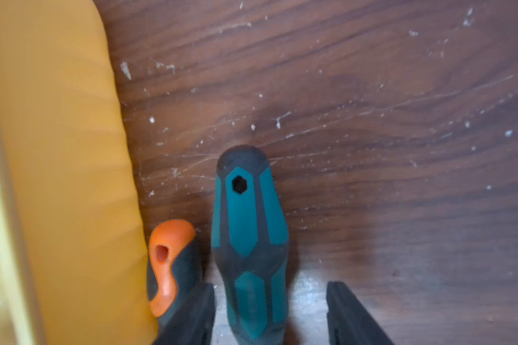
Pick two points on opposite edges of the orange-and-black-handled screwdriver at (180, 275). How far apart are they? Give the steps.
Actual size ≈ 2.3 cm
Endpoints: (147, 275), (202, 275)
Size in the image = 202 − 147 = 55 px
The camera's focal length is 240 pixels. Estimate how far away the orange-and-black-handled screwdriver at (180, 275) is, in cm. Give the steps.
Depth = focal length × actual size ÷ size in the image = 240 × 2.3 ÷ 55 = 10.0 cm
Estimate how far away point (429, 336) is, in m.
0.10
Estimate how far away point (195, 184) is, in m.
0.12
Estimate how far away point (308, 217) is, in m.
0.11
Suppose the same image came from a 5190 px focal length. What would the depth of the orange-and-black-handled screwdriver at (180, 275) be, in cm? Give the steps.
Depth = focal length × actual size ÷ size in the image = 5190 × 2.3 ÷ 55 = 217.0 cm
